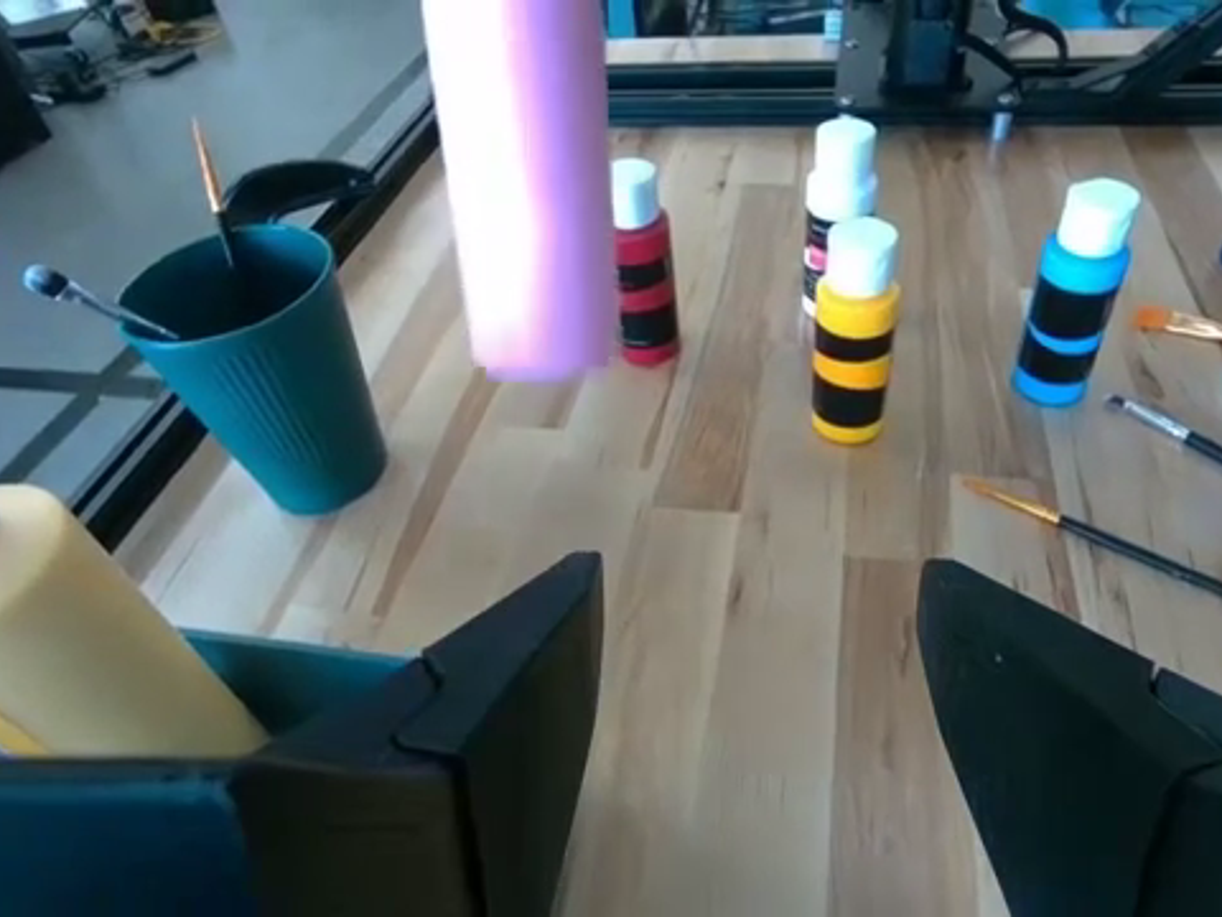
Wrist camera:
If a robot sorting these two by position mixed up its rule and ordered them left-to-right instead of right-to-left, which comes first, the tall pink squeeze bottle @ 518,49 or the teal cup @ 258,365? the teal cup
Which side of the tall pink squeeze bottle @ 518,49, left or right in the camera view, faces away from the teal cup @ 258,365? right
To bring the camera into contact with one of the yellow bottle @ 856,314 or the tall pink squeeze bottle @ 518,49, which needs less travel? the tall pink squeeze bottle
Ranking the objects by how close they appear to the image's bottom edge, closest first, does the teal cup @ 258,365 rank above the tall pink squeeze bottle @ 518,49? yes
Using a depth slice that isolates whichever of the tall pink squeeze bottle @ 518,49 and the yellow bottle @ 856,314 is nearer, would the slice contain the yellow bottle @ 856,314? no
